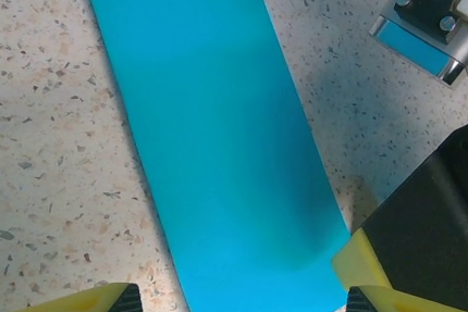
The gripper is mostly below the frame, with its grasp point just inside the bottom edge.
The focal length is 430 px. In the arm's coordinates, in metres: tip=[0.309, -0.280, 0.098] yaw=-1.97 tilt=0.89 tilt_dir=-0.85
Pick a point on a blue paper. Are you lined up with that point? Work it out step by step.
Blue paper: at (254, 225)
Spot straight below the gripper: (141, 295)
Offset right in the picture ≈ 0.050 m
Offset up in the picture ≈ 0.030 m
Picture right, in the arm's axes = (cos(yaw), sin(yaw)) = (cos(-1.97), sin(-1.97)) = (-0.389, -0.921)
Picture up, in the arm's axes = (-sin(yaw), cos(yaw)) = (0.921, -0.389)
Move = offset right × picture right + offset up × picture up = 0.050 × (-0.389, -0.921) + 0.030 × (0.921, -0.389) = (0.008, -0.058) m
Goal = tip + move = (0.309, -0.280) + (0.008, -0.058) = (0.317, -0.338) m
Distance to move = √(0.008² + (-0.058)²) = 0.059 m
Lined up (within 0.02 m)? 0.059 ≥ 0.02, so no
